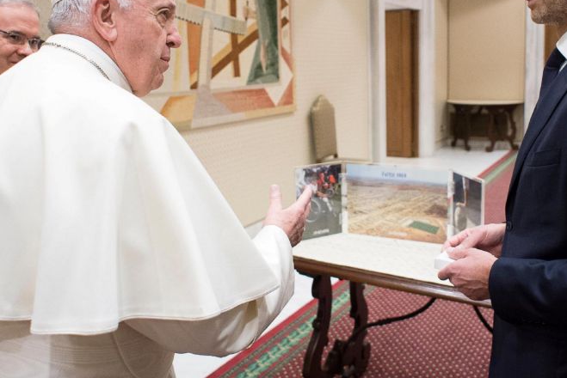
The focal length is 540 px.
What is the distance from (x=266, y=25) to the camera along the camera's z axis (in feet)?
15.2

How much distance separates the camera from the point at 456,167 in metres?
7.86

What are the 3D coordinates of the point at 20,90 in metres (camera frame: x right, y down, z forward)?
(-0.48, -0.18, 0.98)

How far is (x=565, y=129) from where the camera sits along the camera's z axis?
3.54 feet

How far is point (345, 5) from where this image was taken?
6.01 m

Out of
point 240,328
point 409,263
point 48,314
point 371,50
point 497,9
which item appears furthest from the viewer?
point 497,9

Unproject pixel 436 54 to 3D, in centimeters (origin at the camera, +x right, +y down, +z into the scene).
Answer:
(261, -230, 912)

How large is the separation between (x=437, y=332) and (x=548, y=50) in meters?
7.74

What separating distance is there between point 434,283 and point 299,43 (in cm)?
381

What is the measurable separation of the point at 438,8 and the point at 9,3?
320 inches

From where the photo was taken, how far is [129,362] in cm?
106

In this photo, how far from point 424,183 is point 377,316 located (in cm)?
153

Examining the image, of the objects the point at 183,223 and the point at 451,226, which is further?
the point at 451,226

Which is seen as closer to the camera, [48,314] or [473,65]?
[48,314]

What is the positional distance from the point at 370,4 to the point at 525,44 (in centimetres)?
375

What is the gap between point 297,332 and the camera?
10.6 feet

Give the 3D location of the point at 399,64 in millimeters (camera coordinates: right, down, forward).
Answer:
(1879, -2029, 8668)

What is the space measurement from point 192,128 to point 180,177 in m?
3.05

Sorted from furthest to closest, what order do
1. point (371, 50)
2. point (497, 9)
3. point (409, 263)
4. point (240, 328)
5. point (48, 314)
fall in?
1. point (497, 9)
2. point (371, 50)
3. point (409, 263)
4. point (240, 328)
5. point (48, 314)

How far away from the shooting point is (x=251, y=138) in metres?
4.64

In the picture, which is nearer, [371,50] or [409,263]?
[409,263]

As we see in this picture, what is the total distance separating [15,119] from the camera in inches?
37.1

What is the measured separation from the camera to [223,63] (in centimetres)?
422
